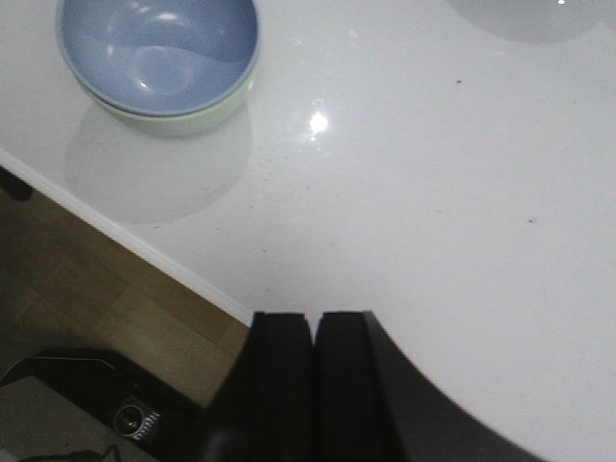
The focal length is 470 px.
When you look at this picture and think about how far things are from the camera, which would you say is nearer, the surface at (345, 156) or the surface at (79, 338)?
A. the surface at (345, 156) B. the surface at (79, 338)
A.
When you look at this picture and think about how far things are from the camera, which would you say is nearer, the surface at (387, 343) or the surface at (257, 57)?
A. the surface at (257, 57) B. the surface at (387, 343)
B.
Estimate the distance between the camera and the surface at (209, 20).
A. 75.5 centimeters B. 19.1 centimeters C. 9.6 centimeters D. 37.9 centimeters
D.
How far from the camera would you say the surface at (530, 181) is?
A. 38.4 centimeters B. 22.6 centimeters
A.
